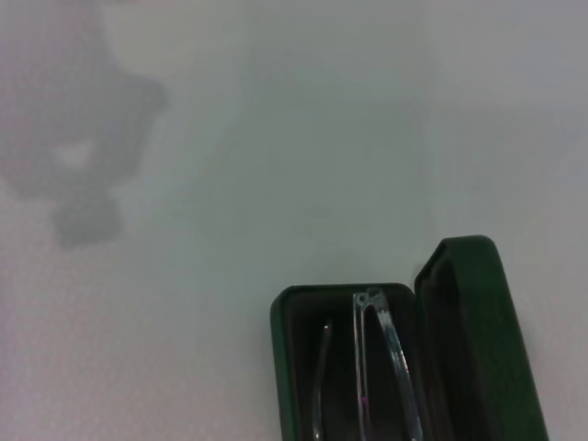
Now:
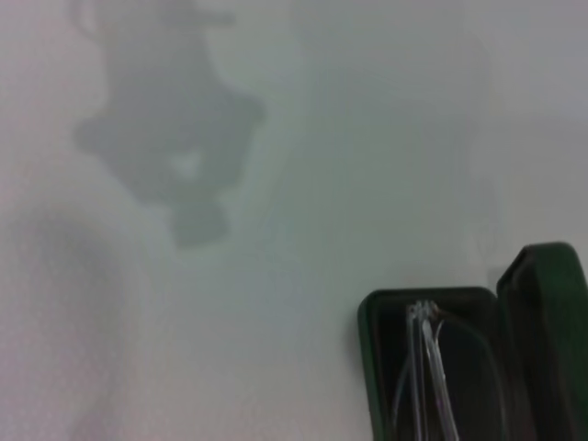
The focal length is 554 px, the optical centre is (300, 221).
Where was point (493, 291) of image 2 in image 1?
[411, 288]
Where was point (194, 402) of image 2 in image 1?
[81, 421]
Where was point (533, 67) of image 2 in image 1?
[456, 56]
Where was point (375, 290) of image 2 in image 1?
[289, 287]
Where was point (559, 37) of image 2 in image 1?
[483, 25]
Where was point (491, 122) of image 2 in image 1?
[413, 113]
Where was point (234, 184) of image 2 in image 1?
[133, 178]
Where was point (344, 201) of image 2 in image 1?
[256, 196]
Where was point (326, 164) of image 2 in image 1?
[237, 157]
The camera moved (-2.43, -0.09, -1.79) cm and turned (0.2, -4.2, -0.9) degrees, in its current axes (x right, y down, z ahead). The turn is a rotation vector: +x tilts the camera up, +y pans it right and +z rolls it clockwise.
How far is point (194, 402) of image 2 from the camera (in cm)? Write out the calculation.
In image 1: (81, 421)
Lens distortion: small
Corrected for the turn = (81, 421) rotated by (-0.2, 4.2, 0.9) degrees = (123, 415)
Disparity in x = 123 - 194 = -71 px
Pixels from centre = 123 - 300 = -177 px
Depth = (focal length · move right - pixels from centre · move ahead) / disparity = (554 · (-2.43) - (-177) · (-1.79)) / (-71) = (-1346.22 - 316.83) / (-71) = -1663.05 / (-71) = 23.4 cm
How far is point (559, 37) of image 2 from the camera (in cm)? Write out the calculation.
In image 1: (483, 25)
Lens distortion: small
Corrected for the turn = (483, 25) rotated by (-0.2, 4.2, 0.9) degrees = (532, 25)
Disparity in x = 532 - 559 = -27 px
Pixels from centre = 532 - 300 = 232 px
Depth = (focal length · move right - pixels from centre · move ahead) / disparity = (554 · (-2.43) - 232 · (-1.79)) / (-27) = (-1346.22 - (-415.28)) / (-27) = -930.94 / (-27) = 34.5 cm
